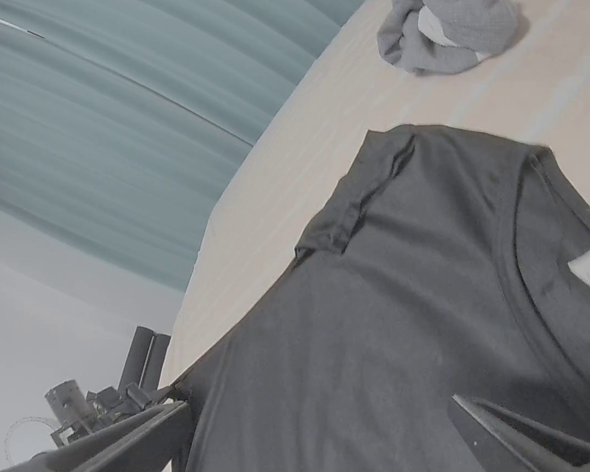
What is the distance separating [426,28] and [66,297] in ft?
9.036

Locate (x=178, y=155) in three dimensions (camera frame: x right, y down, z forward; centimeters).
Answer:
(-70.0, -48.8, 163.0)

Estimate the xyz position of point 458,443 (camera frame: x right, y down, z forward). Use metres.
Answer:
(0.081, 0.102, 0.105)

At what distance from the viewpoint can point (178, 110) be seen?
1.437 m

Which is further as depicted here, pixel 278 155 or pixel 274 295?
pixel 278 155

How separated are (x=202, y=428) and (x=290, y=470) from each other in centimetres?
22.9

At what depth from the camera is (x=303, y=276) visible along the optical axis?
12.14 inches

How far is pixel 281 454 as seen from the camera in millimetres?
207

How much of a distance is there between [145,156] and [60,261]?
4.362 ft

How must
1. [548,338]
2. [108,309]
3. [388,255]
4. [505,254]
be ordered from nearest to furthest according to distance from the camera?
[548,338]
[505,254]
[388,255]
[108,309]

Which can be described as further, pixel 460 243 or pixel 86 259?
pixel 86 259

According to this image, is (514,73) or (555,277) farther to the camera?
(514,73)

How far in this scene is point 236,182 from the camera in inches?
46.28

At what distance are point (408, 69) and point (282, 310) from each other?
314 millimetres

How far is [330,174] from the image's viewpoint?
15.20 inches

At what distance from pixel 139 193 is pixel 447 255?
6.627 ft

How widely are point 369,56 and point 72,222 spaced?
92.26 inches

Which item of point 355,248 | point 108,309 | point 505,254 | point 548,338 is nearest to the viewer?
point 548,338

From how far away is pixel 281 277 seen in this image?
0.361 meters

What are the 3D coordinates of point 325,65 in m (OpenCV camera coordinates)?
(0.087, -0.519, 0.797)

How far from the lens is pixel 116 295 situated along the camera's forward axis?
217.5 cm

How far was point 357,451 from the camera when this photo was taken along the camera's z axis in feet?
0.494

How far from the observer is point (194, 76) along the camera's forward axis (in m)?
1.321
